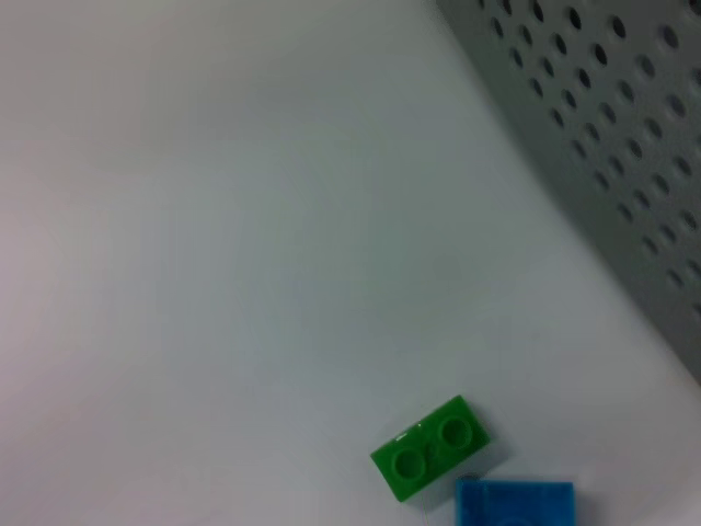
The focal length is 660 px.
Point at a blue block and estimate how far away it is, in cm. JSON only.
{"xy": [487, 503], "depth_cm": 19.0}
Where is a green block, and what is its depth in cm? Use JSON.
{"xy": [424, 452], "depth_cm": 19.4}
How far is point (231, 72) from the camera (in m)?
0.227
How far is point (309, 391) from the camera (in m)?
0.201
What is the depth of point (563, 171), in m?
0.193
